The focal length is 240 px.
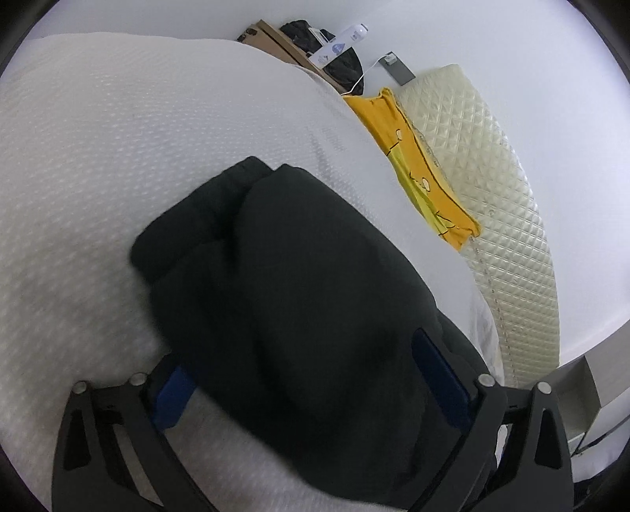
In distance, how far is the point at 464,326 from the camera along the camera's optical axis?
0.356m

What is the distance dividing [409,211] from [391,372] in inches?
14.13

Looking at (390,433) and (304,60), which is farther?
(304,60)

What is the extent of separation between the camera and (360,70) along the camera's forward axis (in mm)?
710

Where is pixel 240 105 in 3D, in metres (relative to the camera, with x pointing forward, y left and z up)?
(0.185, 0.067, 0.143)

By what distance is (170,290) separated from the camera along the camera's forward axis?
0.085 meters

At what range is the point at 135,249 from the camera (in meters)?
0.083

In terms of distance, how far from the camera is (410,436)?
9.5 cm

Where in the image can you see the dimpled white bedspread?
(99, 166)

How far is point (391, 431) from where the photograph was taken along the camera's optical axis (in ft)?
0.306

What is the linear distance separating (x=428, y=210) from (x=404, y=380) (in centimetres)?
57.3

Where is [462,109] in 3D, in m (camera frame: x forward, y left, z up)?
(0.644, -0.559, 0.560)

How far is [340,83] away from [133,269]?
0.881 metres

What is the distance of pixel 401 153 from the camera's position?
572mm

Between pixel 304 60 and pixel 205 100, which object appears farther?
pixel 304 60

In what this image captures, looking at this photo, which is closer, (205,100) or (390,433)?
(390,433)

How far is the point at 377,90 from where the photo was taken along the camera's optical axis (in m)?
0.827

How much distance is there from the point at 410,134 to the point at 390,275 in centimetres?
73.8
